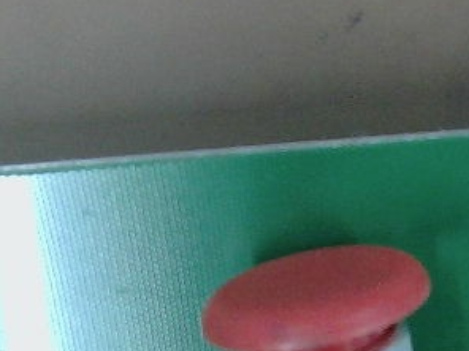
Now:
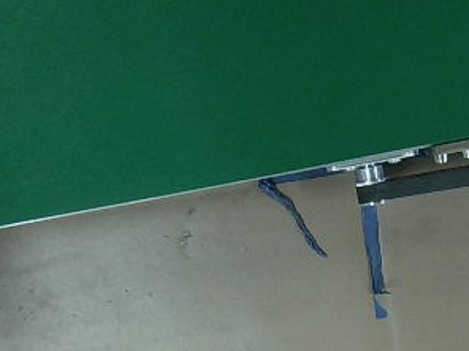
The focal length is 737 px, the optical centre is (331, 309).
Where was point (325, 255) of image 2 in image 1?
out of view
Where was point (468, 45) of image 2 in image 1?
out of view
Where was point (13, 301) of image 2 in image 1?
out of view
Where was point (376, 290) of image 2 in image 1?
out of view
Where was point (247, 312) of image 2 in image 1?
out of view
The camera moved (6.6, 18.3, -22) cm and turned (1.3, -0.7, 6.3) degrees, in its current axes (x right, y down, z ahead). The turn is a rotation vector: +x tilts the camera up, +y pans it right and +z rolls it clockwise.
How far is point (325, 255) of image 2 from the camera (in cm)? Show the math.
Match in image 1: out of view, so can't triangulate
Estimated depth ≈ 47.2 cm
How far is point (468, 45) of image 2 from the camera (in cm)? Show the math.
Match in image 1: out of view, so can't triangulate
Estimated depth ≈ 37.9 cm
